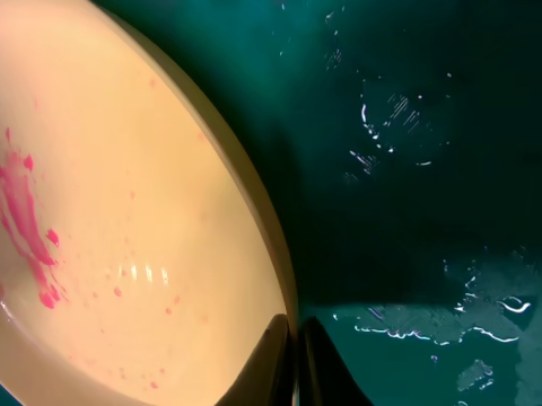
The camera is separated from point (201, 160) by 10.5cm.
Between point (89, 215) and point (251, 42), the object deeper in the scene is point (89, 215).
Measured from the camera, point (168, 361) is 14.6cm away.
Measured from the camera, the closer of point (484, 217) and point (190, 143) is point (484, 217).
